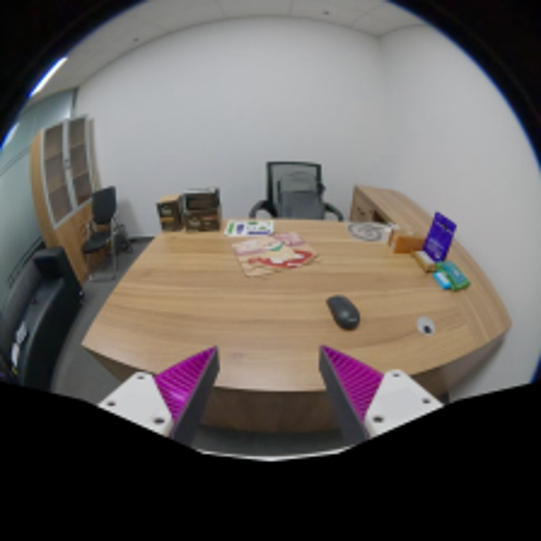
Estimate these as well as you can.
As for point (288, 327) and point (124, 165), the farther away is point (124, 165).
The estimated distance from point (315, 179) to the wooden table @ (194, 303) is 1.253 m.
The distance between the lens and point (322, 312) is 0.512 m.
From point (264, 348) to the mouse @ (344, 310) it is 0.207 m.
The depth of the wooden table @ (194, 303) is 0.533 m.
